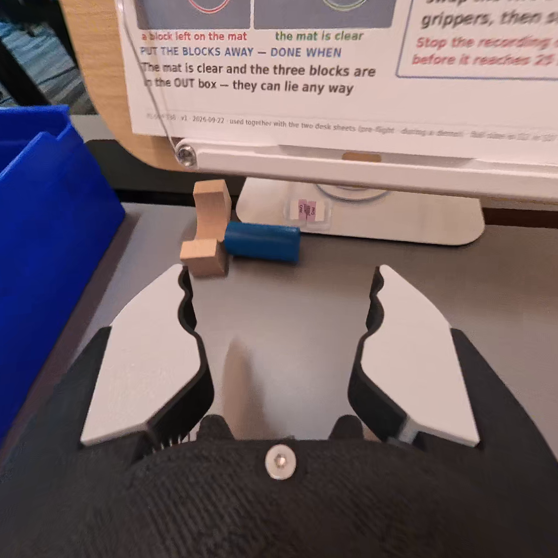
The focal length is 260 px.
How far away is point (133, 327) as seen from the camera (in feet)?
0.283

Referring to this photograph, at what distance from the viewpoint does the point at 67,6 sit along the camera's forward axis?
0.469 feet

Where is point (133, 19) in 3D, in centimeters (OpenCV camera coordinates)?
(-7.5, -13.4, 13.6)

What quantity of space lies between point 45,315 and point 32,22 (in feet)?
6.664

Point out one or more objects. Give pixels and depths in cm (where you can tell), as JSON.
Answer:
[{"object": "blue bin", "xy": [34, 219], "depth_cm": 18.5}, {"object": "tan arch-shaped wooden block", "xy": [206, 232]}, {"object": "blue cylinder block", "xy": [262, 241], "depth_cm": 21.6}, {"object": "printed sheet", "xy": [340, 66], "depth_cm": 12.2}]

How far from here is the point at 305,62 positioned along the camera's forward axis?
0.125 m

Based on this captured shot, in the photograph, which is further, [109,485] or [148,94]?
[148,94]

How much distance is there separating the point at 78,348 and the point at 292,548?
0.772 ft

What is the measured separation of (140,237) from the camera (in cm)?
26.7

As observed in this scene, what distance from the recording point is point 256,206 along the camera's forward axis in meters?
0.266

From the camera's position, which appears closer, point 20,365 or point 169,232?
point 20,365

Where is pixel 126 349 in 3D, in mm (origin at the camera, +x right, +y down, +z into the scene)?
(-45, 21, 78)

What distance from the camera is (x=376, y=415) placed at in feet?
0.226

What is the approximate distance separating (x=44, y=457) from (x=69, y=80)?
3.378 metres

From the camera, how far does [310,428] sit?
0.546ft

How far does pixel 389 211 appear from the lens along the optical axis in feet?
0.805

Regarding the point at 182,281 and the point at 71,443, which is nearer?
the point at 71,443

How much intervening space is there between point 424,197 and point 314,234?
0.112 m
